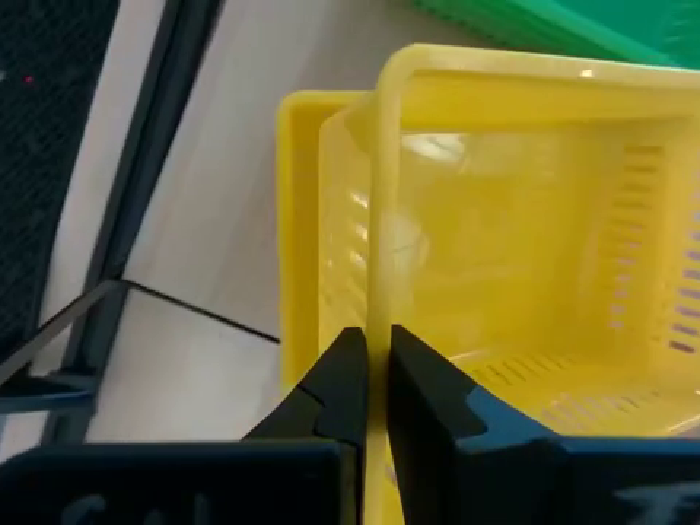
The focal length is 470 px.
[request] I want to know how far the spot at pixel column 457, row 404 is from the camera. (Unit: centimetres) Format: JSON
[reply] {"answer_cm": 6.9}
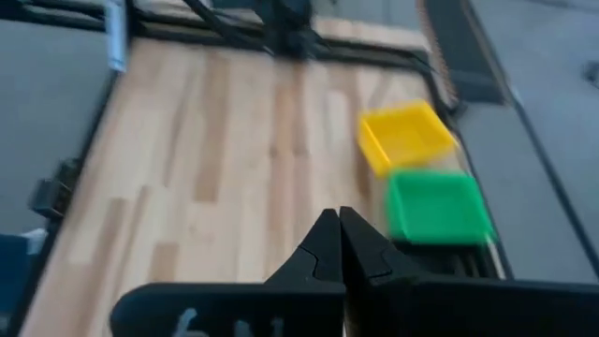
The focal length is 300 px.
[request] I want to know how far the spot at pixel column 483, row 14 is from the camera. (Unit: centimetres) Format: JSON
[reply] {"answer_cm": 274.4}
